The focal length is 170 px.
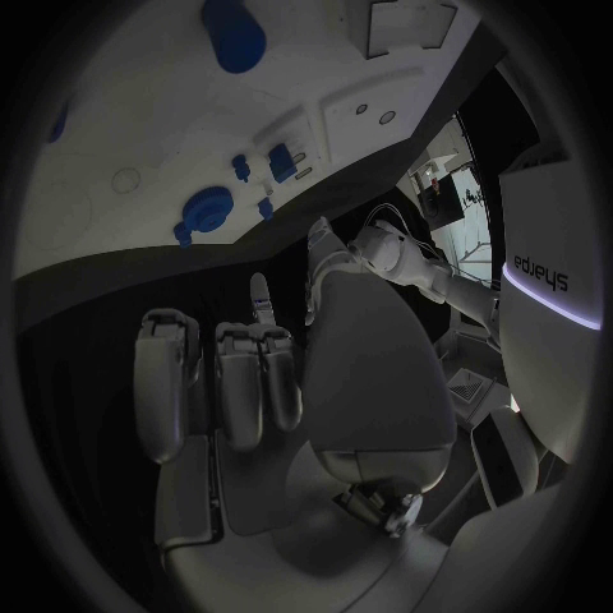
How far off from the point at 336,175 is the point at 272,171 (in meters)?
0.192

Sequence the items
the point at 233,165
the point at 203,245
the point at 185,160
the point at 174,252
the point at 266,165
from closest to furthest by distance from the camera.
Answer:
the point at 185,160
the point at 233,165
the point at 266,165
the point at 174,252
the point at 203,245

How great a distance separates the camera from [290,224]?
1.525 feet

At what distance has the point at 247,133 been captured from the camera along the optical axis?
0.115m

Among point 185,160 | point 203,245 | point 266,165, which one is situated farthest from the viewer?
point 203,245

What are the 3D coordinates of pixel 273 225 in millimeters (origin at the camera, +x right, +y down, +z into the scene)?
(-71, -160, 403)

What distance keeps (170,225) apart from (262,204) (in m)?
0.135

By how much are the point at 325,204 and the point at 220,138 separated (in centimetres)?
36.9

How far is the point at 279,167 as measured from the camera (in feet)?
0.465

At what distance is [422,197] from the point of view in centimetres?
125.6

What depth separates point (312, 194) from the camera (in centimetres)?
32.9

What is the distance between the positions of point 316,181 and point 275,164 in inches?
5.88

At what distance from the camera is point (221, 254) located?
0.386m

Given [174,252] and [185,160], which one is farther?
[174,252]

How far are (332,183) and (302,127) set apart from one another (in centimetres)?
20.6

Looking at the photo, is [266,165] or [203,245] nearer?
[266,165]

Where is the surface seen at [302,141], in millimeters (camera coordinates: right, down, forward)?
(-1, -138, 147)

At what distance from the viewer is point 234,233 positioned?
30.9cm

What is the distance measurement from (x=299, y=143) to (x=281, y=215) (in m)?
0.217

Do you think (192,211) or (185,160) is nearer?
(185,160)

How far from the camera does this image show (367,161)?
0.270 metres

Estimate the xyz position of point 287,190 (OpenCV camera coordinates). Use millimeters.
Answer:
(-24, -152, 259)

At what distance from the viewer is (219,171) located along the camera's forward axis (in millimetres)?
139
